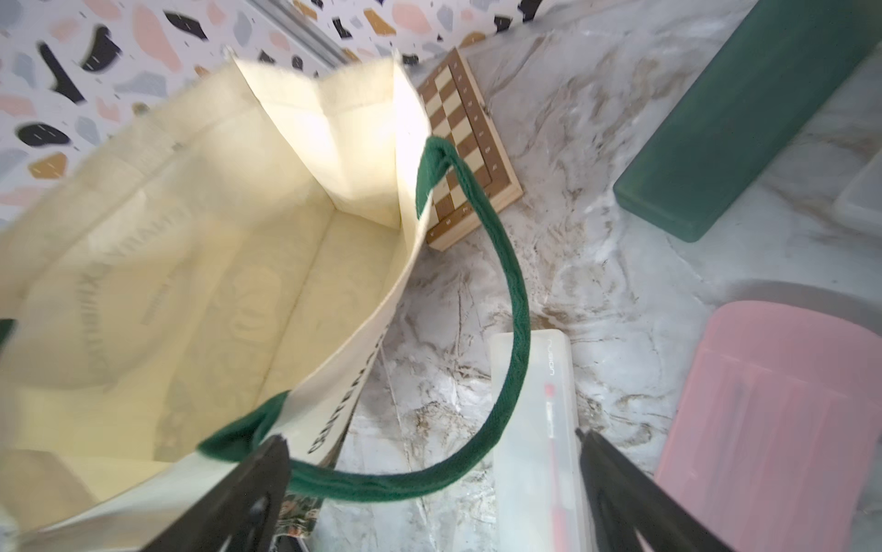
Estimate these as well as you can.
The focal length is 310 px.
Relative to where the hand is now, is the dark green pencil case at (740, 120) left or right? right
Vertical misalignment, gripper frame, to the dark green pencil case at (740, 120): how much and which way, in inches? up by 3.2 inches
